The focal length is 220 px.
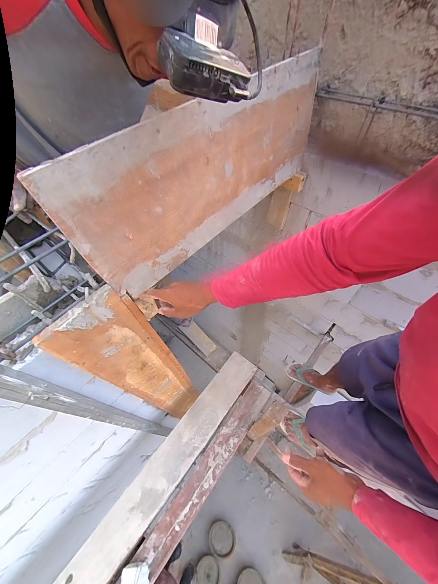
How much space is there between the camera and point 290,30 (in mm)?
724

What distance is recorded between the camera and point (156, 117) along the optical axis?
373 mm

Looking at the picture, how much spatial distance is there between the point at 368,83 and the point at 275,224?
546mm

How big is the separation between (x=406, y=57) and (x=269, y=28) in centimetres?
45.6

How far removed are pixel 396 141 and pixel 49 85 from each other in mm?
945

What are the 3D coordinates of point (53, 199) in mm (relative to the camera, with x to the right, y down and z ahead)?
(-242, -135, 326)

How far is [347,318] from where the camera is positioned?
1.200 meters

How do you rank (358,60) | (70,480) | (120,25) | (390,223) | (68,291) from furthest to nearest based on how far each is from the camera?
(70,480)
(358,60)
(68,291)
(120,25)
(390,223)

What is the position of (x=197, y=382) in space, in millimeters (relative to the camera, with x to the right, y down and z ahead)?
(-210, 899, 2228)

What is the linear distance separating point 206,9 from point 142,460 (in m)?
1.813

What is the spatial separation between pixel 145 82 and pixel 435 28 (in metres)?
0.745

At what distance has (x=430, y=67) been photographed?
0.596 meters

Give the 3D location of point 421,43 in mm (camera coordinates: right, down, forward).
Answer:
(525, -645, 580)

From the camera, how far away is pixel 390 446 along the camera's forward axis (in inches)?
16.91

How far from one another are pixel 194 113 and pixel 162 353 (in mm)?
679

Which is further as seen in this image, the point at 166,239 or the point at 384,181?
the point at 384,181

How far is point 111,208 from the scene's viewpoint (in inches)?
15.48

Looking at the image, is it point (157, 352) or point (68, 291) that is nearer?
point (68, 291)

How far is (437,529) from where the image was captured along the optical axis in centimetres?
31.8

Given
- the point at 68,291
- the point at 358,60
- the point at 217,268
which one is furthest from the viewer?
the point at 217,268

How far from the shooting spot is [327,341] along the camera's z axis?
138.4 cm

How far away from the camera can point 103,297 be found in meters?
0.460
